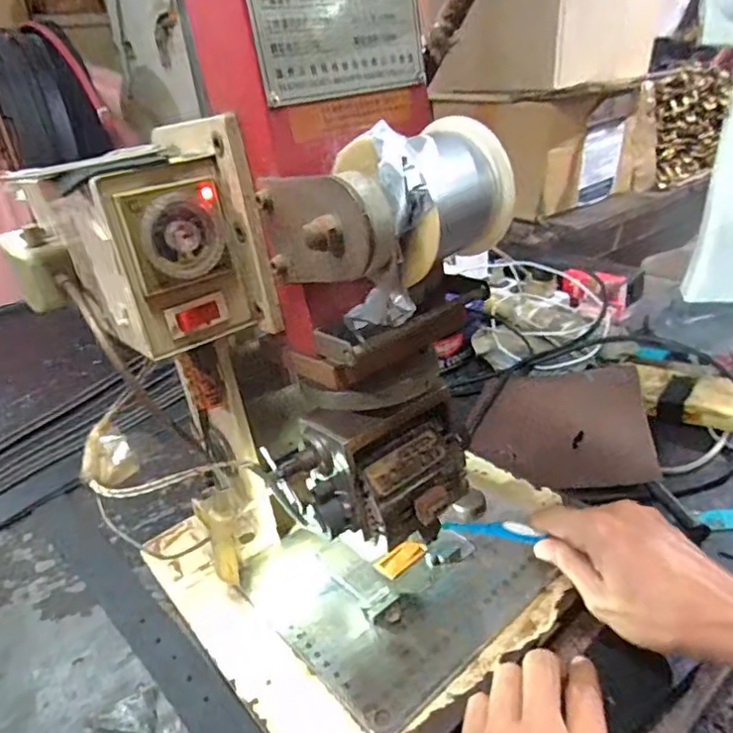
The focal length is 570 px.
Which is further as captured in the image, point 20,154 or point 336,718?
point 20,154

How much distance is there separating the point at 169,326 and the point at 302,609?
222 mm

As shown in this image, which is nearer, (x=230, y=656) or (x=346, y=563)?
(x=230, y=656)

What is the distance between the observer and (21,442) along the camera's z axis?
2.192 feet

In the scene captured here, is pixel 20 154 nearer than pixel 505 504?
No

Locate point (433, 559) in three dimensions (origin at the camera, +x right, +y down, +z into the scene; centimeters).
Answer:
(4.8, 13.7, 40.4)

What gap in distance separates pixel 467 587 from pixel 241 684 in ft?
0.510

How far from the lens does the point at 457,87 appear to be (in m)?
1.205

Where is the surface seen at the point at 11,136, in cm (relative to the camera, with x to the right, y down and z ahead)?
(-69.6, -45.1, 111.2)

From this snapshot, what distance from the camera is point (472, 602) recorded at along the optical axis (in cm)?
36.8

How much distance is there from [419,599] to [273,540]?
13.5 centimetres

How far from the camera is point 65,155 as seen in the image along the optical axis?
1166 mm

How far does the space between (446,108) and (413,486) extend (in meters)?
1.112

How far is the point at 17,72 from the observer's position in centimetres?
111.2

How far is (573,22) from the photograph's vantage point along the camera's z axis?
44.02 inches

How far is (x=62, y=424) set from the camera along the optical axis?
705mm

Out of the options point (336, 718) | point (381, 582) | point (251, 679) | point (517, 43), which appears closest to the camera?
point (336, 718)

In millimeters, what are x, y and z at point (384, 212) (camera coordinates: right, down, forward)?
(7, -62, 229)

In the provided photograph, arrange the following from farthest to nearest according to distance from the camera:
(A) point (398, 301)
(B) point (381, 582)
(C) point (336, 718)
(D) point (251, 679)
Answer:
1. (B) point (381, 582)
2. (D) point (251, 679)
3. (C) point (336, 718)
4. (A) point (398, 301)

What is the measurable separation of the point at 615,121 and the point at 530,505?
1.033 metres

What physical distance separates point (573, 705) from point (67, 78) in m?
1.360

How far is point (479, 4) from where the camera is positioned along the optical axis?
1.068m

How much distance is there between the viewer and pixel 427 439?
1.168ft
